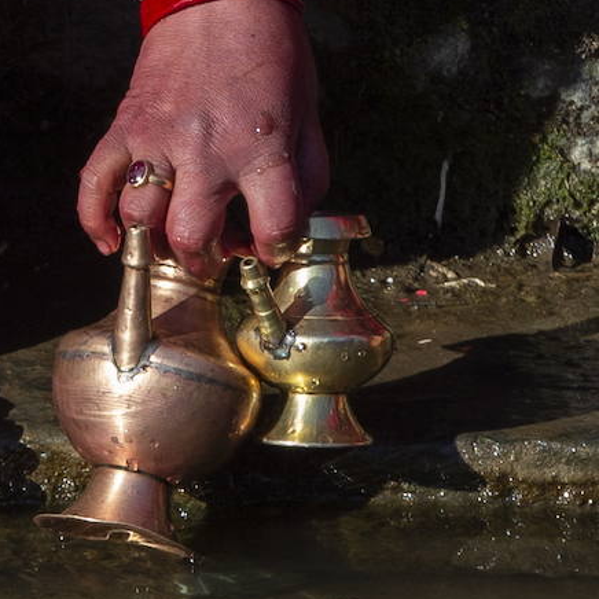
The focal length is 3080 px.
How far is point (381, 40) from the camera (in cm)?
155.1
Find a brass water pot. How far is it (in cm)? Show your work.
Position in the image: (149, 401)
Edges: (122, 537), (175, 265)
Apparent span = √((175 - 122)² + (537 - 265)²) = 277 px
Real span ≈ 11.6 cm
Distance = focal length × real span / apparent span = 3080 × 11.6 / 277 = 129.0 cm
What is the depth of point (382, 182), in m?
1.56
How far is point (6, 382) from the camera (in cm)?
142.2
